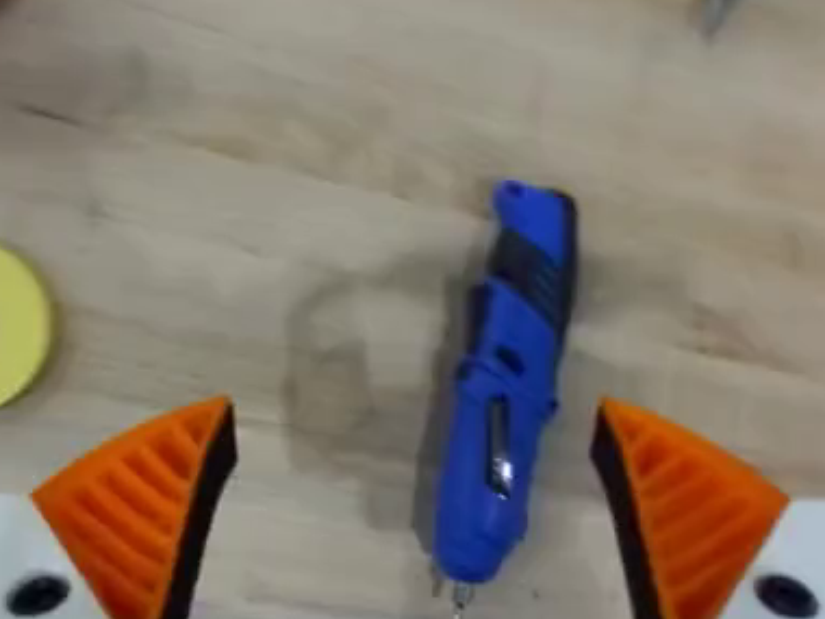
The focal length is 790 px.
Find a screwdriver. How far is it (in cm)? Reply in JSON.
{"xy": [509, 381], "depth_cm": 38.8}
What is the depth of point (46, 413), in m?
0.414
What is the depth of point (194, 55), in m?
0.410
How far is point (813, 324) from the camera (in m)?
0.440
